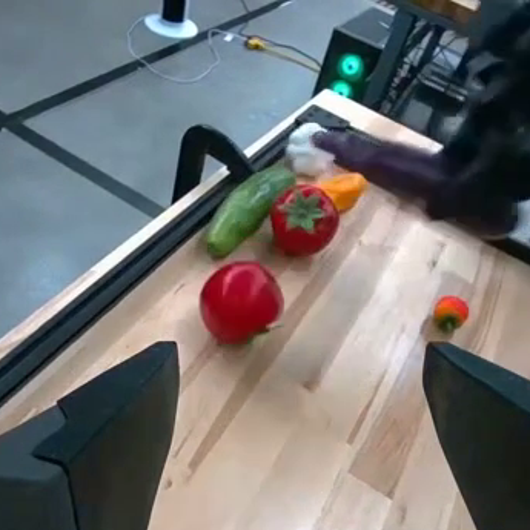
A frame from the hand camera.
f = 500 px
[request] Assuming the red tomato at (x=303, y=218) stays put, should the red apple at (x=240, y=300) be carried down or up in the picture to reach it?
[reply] up
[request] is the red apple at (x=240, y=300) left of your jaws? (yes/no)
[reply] yes
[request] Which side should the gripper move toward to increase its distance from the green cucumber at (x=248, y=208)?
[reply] right
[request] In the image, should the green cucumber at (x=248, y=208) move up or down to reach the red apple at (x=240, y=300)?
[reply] down
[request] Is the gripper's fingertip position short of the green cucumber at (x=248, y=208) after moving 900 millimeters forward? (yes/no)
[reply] no
